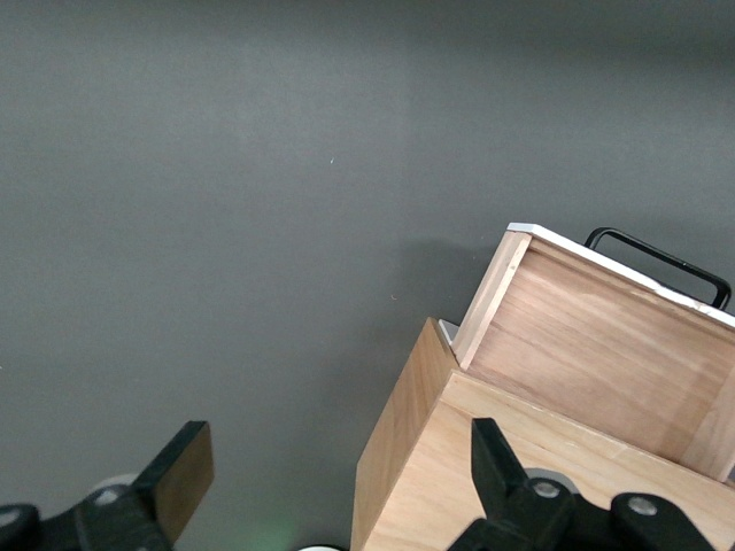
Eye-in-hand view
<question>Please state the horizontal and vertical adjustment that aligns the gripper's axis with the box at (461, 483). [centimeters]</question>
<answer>Go 10.0 cm to the right and 16.6 cm down.</answer>
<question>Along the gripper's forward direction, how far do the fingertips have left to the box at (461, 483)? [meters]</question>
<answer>About 0.267 m along the axis.</answer>
